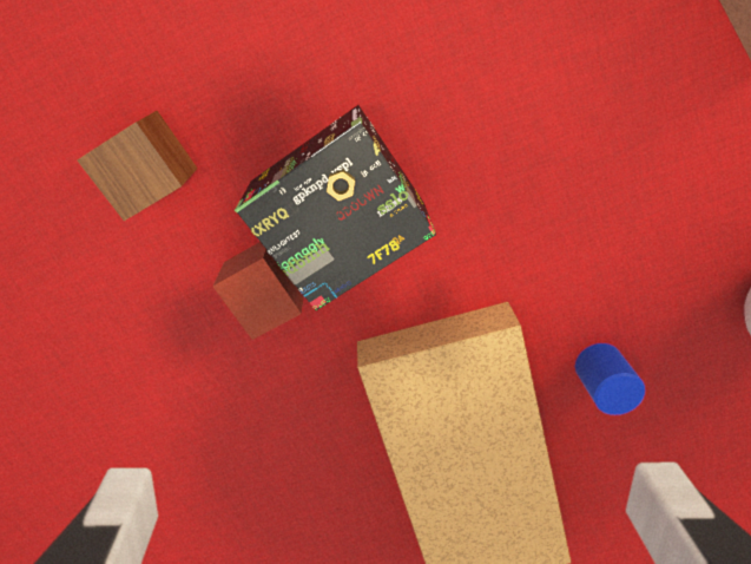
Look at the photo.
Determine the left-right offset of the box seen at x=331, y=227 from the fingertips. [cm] Left: 1.5 centimetres.
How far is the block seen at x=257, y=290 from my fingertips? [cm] 25.2 centimetres.
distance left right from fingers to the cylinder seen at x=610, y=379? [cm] Right: 15.6 centimetres.
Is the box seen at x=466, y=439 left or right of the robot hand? Right.
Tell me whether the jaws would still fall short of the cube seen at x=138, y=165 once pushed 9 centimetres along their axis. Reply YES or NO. YES.
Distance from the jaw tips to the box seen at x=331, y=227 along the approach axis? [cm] 21.3 centimetres.
